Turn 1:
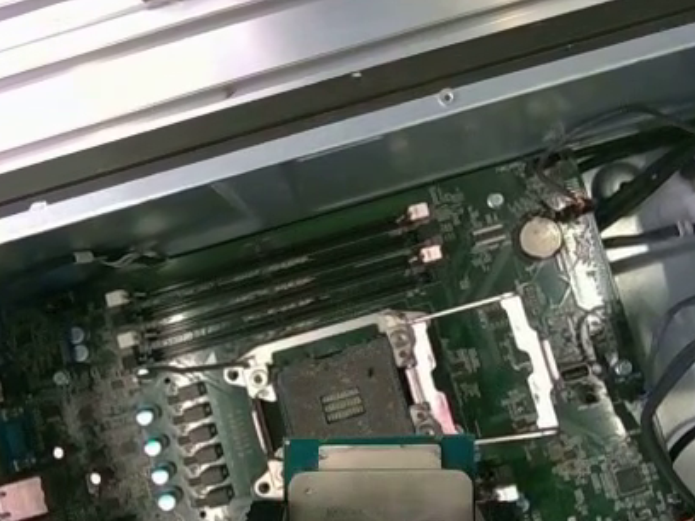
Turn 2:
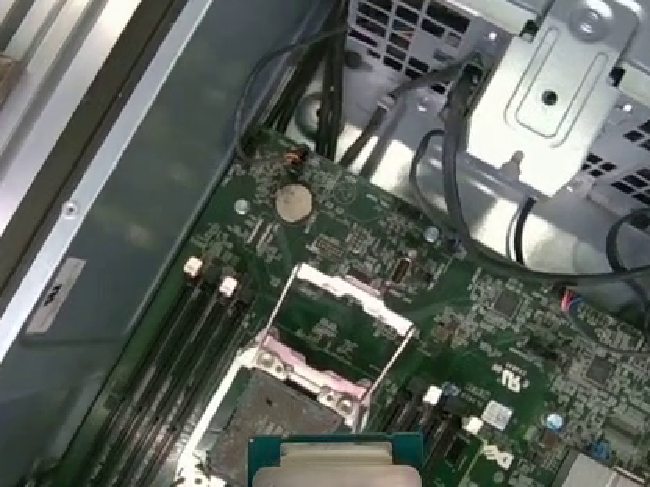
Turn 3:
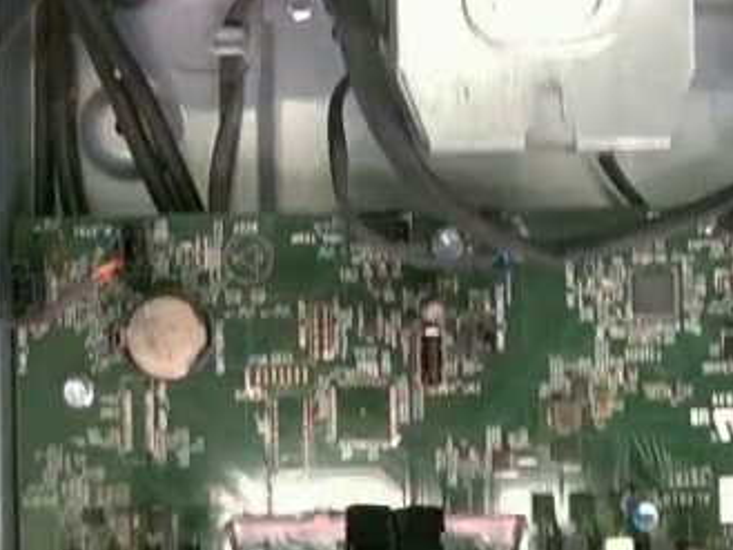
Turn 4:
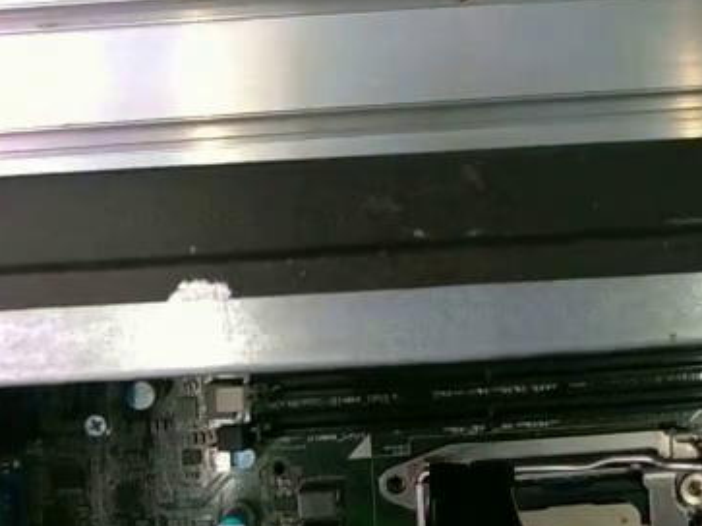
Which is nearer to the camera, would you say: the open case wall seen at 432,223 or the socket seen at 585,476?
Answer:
the open case wall
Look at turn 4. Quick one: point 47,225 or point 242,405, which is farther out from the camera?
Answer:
point 242,405
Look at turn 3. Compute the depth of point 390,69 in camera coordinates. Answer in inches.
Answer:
5.8 inches
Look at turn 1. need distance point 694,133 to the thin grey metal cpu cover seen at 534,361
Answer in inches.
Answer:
5.3 inches
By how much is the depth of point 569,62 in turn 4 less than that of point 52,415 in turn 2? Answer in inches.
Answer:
1.4 inches
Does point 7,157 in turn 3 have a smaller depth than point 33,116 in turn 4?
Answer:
yes
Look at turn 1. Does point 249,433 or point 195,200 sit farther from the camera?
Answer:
point 249,433
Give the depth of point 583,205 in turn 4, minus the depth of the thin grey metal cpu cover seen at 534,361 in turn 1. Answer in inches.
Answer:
-9.9 inches
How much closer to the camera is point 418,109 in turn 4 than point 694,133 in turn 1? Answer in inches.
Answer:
2.9 inches
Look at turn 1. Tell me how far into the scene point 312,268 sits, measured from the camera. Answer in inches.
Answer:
12.9 inches
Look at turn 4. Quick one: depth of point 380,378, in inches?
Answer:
8.5 inches
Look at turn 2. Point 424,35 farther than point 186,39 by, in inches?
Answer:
4.4 inches
